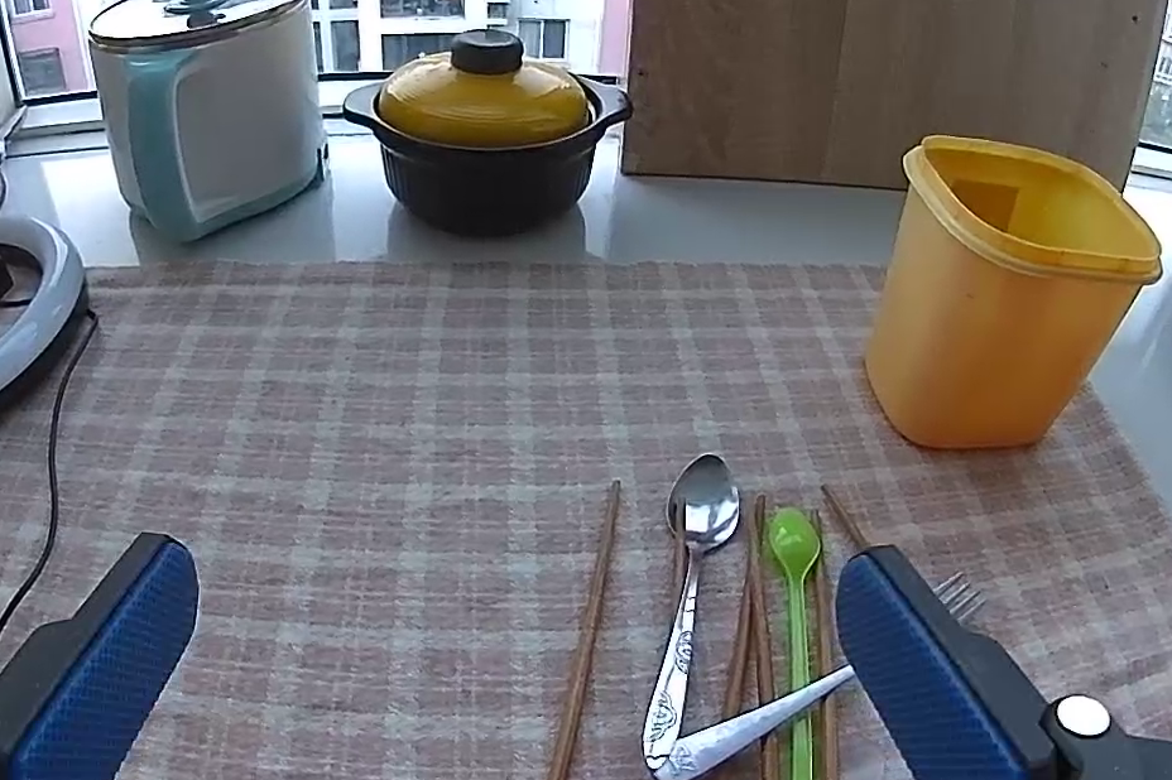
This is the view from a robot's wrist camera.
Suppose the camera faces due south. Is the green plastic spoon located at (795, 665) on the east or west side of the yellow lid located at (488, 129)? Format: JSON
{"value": "west"}
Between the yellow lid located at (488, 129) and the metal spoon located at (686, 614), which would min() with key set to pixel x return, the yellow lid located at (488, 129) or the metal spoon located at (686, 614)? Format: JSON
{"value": "the yellow lid"}
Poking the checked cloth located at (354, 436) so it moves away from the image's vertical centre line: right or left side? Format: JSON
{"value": "right"}
